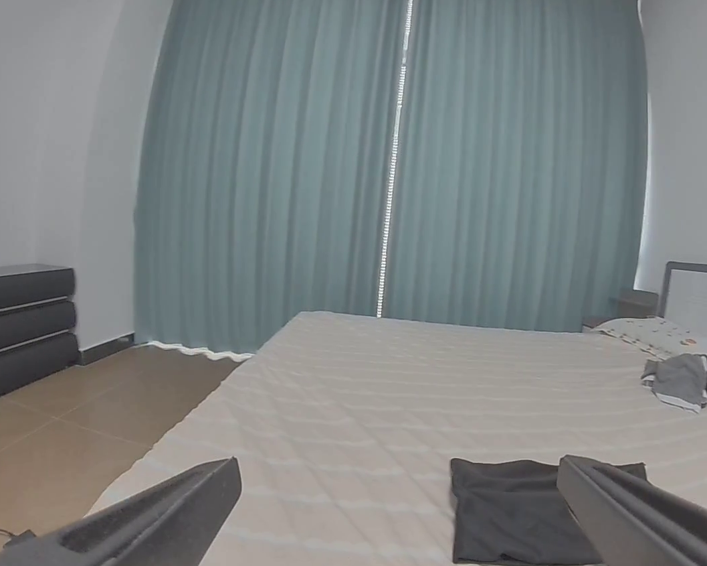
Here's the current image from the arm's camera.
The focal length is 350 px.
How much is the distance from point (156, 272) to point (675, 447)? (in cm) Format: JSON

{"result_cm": 257.8}

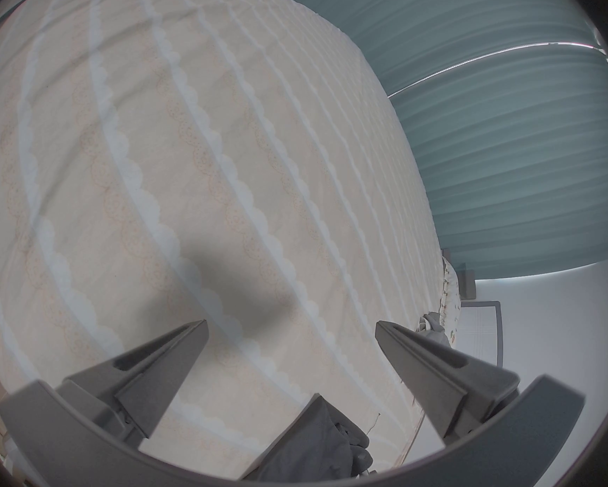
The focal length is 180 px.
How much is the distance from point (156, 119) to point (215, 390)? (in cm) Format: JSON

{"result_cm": 23.2}

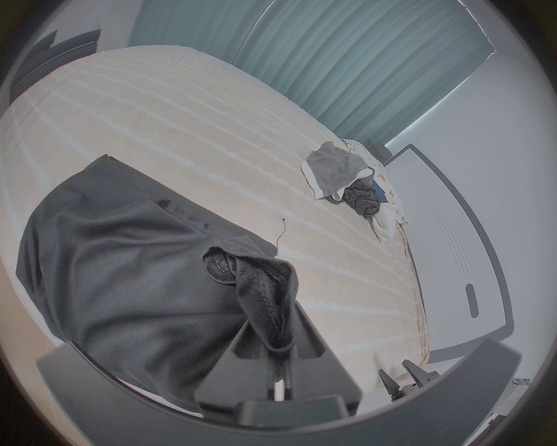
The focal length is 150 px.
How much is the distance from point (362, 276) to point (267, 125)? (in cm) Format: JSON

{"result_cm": 51.5}

